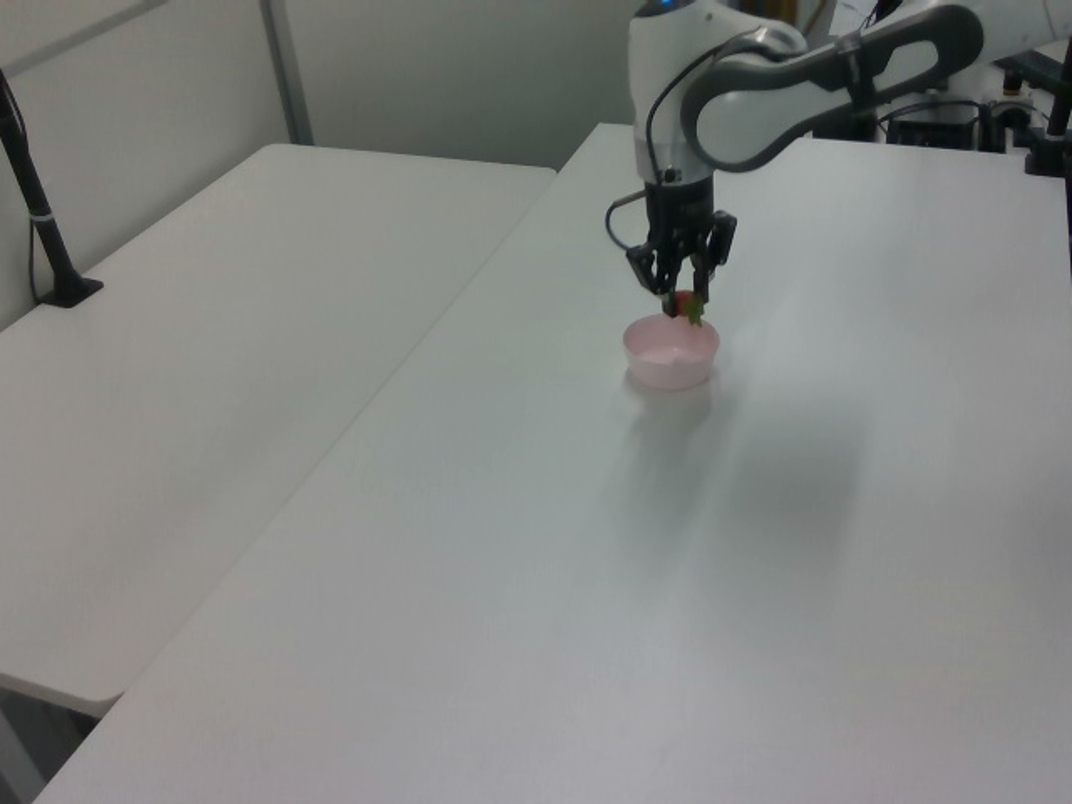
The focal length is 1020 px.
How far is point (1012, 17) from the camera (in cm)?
83.1
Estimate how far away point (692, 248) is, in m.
1.151
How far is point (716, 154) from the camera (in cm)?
93.2
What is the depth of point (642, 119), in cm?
104.2
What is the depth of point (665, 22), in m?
0.964
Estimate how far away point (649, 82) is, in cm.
100.3
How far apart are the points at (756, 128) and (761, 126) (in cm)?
0.4
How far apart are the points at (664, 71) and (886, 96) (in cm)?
22.0
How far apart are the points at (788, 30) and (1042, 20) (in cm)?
22.8
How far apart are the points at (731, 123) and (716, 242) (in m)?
0.283
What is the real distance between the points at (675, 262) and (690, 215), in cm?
6.6
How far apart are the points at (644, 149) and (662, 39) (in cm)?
12.0
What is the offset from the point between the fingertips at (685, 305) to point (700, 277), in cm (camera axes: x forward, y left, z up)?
-1.9, -1.5, 3.1
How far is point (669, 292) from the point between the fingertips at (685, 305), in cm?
5.0
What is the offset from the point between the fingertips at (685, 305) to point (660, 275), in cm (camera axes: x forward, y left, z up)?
-3.5, 3.4, 3.1
